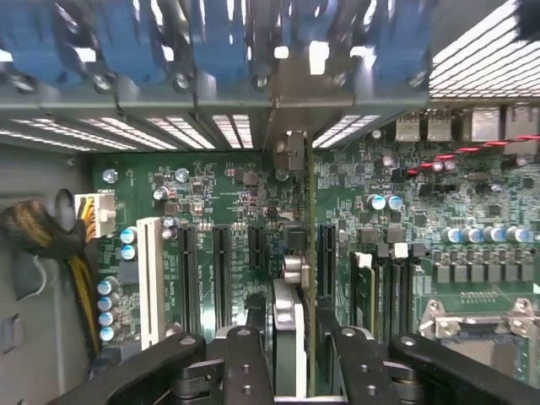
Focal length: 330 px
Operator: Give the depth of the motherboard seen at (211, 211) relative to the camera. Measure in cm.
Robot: 19.6 cm
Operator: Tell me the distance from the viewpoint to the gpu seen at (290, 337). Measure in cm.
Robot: 12.0 cm
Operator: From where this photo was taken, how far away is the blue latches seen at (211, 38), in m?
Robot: 0.072 m
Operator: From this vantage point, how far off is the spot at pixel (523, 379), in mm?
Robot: 206 mm
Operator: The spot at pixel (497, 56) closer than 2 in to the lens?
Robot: No
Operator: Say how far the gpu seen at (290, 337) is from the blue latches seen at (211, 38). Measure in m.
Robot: 0.099 m
